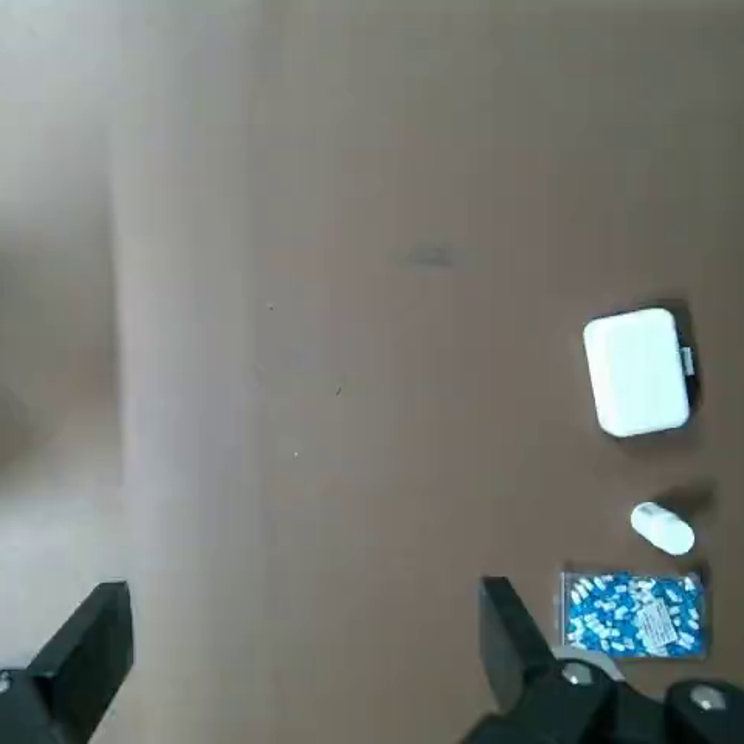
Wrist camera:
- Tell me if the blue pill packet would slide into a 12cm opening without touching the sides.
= yep
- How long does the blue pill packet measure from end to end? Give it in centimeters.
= 13.6
